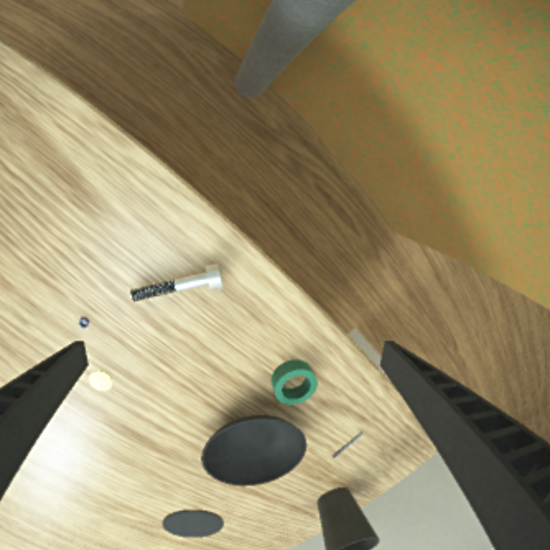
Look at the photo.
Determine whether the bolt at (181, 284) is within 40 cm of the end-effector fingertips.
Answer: Yes
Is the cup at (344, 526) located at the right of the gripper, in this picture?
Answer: Yes
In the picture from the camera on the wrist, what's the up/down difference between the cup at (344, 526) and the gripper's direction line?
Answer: Down 37.9 cm
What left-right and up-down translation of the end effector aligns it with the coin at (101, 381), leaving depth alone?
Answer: Left 14.2 cm, down 12.6 cm
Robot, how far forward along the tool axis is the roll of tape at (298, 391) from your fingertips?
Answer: 19.7 cm
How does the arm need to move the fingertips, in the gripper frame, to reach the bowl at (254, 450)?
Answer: Right 2.5 cm, down 24.5 cm, forward 20.4 cm
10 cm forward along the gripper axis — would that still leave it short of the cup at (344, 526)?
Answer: Yes
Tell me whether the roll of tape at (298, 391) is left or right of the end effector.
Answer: Right
